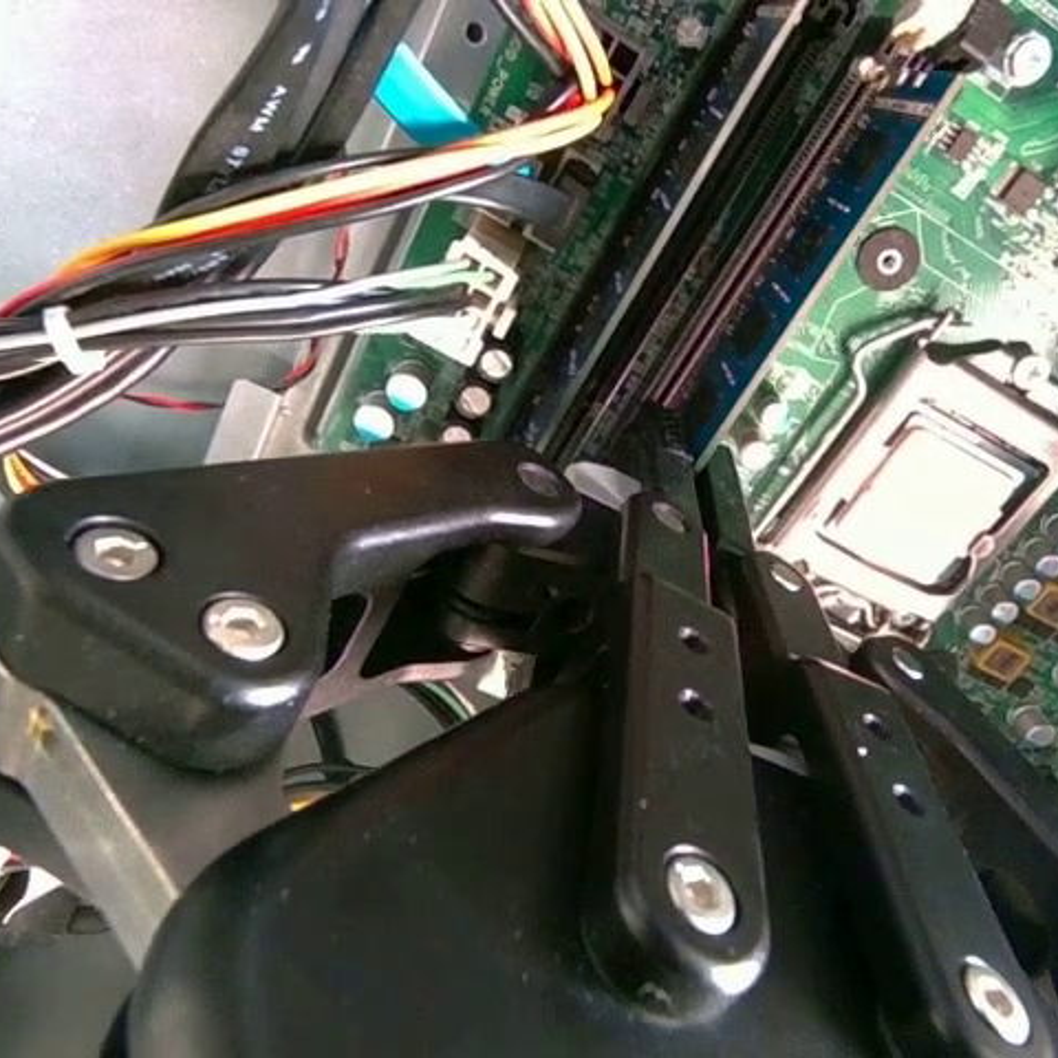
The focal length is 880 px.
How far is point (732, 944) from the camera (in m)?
0.064
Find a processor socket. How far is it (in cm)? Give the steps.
Pixel: (951, 461)
Edges: (841, 588), (1010, 390)
Apparent size = √((1010 - 841)² + (588 - 390)²) = 260 px
Actual size ≈ 5.5 cm
Distance = focal length · actual size / apparent size = 880 · 5.5 / 260 = 18.6 cm
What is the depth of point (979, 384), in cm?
17.4
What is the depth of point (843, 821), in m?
0.084
